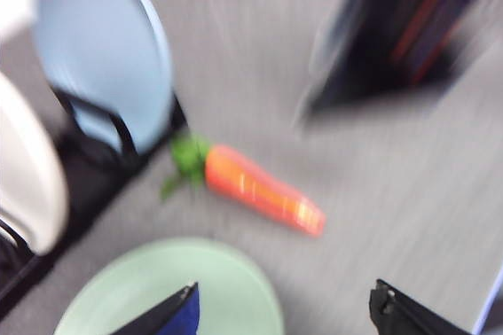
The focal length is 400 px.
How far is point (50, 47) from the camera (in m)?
0.458
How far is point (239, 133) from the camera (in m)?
0.500
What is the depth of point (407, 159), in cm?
45.3
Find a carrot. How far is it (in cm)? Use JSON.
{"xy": [228, 173], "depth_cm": 41.7}
